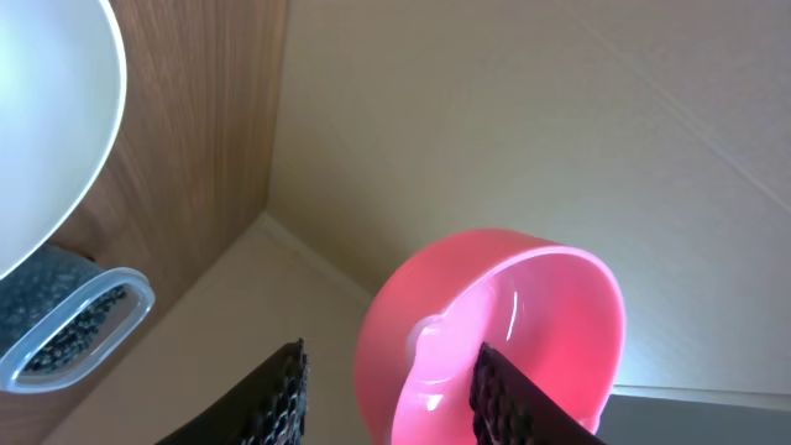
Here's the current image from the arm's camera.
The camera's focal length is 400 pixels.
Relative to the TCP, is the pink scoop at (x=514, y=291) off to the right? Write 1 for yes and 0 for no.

1

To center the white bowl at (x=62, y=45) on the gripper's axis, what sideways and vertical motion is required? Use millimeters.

left 115 millimeters and up 67 millimeters

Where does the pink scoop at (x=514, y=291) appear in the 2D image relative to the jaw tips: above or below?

above

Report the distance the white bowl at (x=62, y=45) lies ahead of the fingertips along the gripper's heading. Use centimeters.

8.0 centimeters

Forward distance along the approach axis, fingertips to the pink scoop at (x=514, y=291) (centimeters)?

2.9 centimeters

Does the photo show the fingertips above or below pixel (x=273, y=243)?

below

